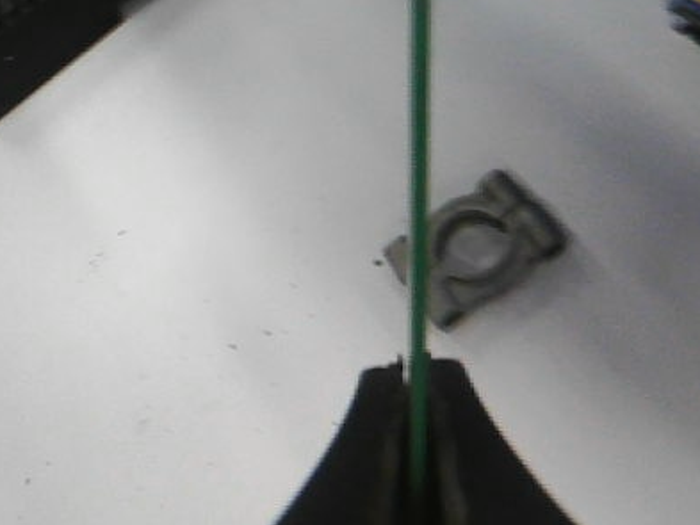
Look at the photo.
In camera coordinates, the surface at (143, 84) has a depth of 41cm.
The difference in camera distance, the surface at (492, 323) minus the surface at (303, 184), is -6cm.
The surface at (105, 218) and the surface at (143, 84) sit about 7cm from each other.
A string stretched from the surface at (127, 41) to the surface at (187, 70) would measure 5cm.
